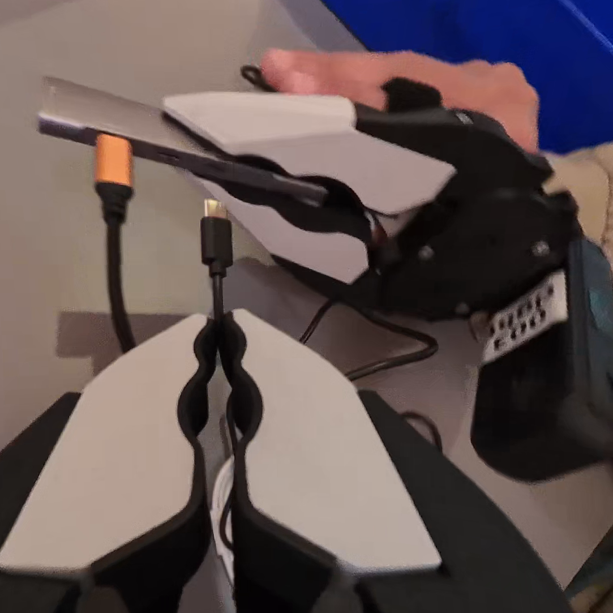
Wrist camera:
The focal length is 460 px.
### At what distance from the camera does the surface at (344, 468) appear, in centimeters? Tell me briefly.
In this image, the depth of the surface at (344, 468) is roughly 7.8 centimeters.

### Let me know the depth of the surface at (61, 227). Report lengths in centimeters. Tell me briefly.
Relative to the camera, the surface at (61, 227) sits at a depth of 23.4 centimeters.

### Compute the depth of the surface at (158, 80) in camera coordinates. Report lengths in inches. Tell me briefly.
The camera sees the surface at (158, 80) at a depth of 11.5 inches.

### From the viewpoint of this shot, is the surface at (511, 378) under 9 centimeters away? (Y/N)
N

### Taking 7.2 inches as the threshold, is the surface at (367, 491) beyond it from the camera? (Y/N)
N

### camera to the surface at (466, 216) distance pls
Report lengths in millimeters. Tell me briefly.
From the viewpoint of this photo, the surface at (466, 216) is 186 millimeters away.

